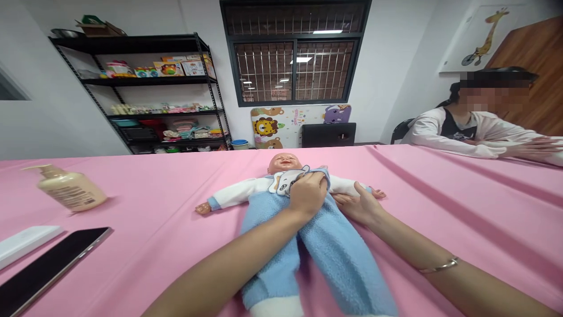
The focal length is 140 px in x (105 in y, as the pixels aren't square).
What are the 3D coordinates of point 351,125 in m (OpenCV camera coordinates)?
(1.168, -0.721, 2.457)

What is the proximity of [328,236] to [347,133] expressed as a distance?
267.2 centimetres

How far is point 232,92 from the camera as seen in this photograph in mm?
1941

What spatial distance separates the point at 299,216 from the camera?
0.241 m

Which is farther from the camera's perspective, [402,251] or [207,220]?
[207,220]

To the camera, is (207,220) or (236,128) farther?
(236,128)

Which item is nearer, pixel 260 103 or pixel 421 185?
pixel 421 185

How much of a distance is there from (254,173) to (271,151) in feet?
0.860

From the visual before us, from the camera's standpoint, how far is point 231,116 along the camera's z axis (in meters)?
2.139

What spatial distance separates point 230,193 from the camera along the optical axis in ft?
1.196

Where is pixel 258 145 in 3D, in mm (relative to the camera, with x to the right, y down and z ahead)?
(-380, -287, 2317)

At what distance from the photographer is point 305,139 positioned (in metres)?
2.423

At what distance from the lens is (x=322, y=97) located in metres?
2.352

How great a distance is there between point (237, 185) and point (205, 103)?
6.987 ft

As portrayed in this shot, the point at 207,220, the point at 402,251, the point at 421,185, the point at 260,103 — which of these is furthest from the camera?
the point at 260,103

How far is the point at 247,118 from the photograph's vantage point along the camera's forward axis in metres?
2.127

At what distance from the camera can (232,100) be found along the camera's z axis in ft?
6.612

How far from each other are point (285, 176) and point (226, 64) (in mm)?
2312

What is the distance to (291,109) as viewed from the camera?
218.1 centimetres

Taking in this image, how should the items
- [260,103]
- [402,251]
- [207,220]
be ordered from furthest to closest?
[260,103], [207,220], [402,251]

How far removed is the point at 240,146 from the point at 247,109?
0.729 meters

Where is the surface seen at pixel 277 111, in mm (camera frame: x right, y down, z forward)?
(-68, -936, 2115)

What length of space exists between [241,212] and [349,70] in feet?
8.653
